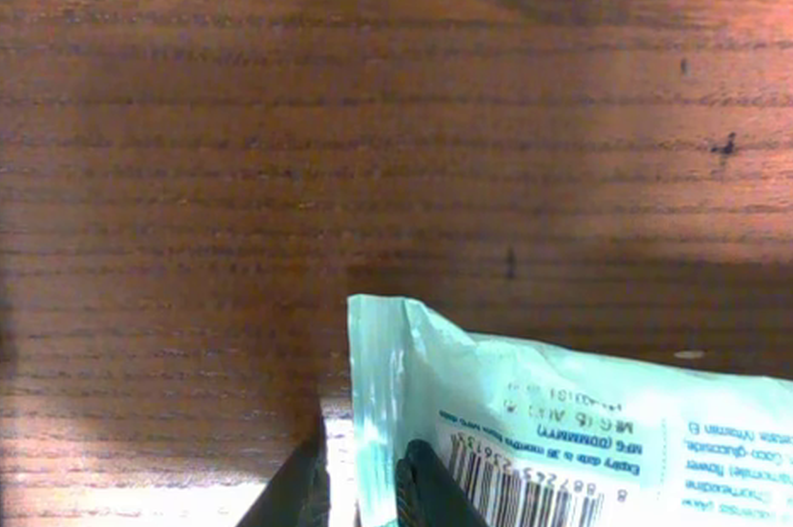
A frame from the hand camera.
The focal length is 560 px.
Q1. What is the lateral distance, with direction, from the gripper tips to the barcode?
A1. 1.2 inches right.

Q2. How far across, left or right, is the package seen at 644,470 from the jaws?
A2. 1.8 inches right.

